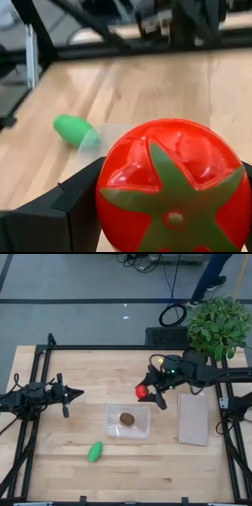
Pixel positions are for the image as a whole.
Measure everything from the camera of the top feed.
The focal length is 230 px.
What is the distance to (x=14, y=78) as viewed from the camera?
25.01 inches

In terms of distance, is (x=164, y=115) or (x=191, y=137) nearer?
(x=191, y=137)

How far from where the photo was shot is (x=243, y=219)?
0.214 feet

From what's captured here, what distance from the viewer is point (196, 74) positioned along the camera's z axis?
0.466m

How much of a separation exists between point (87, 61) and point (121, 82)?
15.2cm

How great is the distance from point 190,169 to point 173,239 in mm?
21

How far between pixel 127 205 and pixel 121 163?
0.042 feet

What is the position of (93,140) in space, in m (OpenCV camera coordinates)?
(-0.053, 0.025, 0.383)

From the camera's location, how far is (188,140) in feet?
0.235

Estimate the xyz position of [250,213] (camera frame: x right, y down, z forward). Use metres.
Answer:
(0.041, 0.028, 0.070)

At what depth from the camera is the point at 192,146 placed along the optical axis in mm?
70

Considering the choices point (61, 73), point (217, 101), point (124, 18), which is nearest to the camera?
point (217, 101)

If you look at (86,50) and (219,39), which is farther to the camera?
(86,50)

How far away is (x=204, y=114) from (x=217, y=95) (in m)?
0.057

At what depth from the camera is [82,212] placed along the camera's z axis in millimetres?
71

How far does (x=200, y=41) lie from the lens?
51.2 centimetres

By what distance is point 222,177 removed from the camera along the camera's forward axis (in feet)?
0.212
